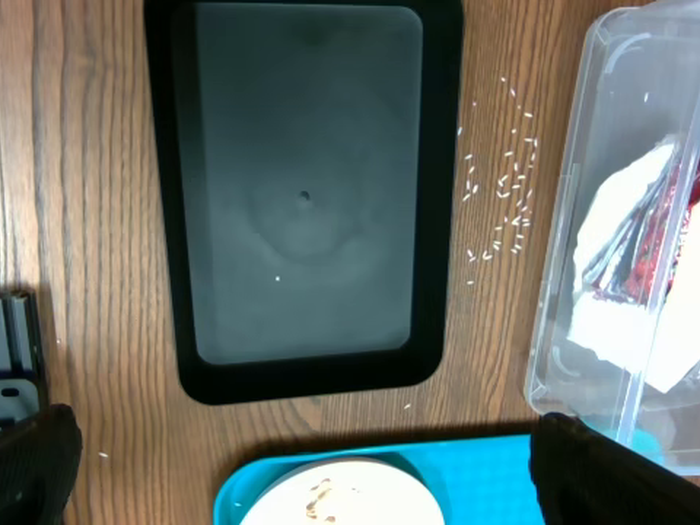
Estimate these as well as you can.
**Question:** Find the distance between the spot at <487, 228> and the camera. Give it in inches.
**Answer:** Close to 14.8 inches.

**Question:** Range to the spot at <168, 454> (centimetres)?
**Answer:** Roughly 35.8 centimetres from the viewpoint.

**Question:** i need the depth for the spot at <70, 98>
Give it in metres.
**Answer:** 0.281 metres or so.

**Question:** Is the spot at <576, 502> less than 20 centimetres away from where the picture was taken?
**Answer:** Yes.

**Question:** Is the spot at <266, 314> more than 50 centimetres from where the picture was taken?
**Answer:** No.

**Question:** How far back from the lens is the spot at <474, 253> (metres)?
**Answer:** It's 0.379 metres away.

